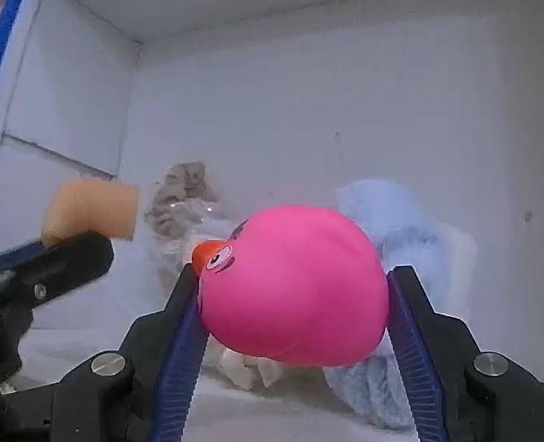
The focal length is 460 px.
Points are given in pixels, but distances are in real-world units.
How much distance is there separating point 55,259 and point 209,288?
0.275 feet

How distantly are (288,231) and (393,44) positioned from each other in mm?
169

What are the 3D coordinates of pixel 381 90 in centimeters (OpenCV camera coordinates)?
(5.8, -6.8, 23.2)

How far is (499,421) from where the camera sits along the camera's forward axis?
6.3 cm

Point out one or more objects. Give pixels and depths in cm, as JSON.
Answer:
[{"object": "pink rubber duck", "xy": [297, 294], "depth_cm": 9.8}]

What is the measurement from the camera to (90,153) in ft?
0.963

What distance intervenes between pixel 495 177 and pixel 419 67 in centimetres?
7.2

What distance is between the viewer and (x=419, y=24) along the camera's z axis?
0.227 metres

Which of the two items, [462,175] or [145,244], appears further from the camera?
[145,244]

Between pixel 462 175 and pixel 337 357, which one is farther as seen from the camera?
pixel 462 175

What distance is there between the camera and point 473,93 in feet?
0.682

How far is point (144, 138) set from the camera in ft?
1.014

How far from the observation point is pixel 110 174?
31.1 cm

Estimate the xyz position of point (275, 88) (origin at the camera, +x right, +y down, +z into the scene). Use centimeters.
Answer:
(0.2, -7.8, 26.4)

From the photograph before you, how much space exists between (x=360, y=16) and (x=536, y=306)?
0.603 ft

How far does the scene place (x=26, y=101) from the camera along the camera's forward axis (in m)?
0.244

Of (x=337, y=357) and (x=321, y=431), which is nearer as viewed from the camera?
(x=337, y=357)

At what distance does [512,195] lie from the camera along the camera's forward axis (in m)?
0.193
